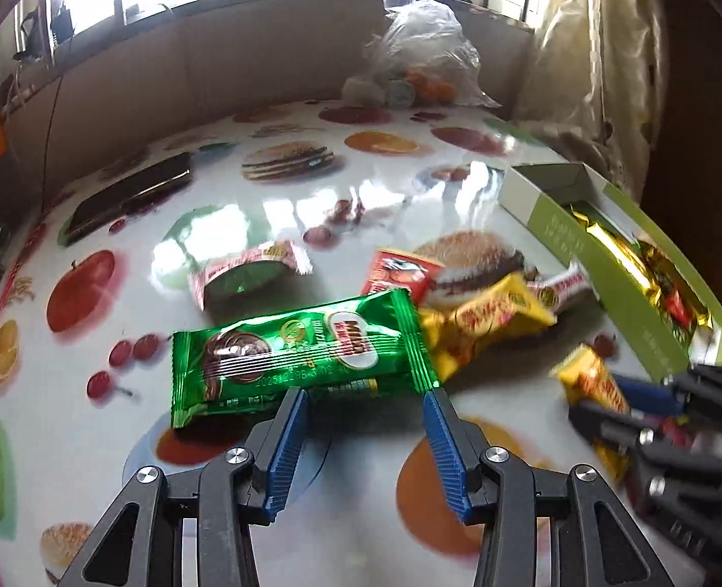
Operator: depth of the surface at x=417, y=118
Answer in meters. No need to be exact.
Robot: 0.38m
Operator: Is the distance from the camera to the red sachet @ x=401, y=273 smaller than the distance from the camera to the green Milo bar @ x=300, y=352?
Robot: no
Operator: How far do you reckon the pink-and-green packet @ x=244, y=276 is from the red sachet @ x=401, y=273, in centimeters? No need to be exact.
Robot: 9cm
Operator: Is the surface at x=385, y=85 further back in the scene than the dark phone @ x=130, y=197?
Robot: yes
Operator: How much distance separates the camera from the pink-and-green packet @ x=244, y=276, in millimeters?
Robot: 164mm
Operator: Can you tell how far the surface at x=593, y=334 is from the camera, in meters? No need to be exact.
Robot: 0.16m
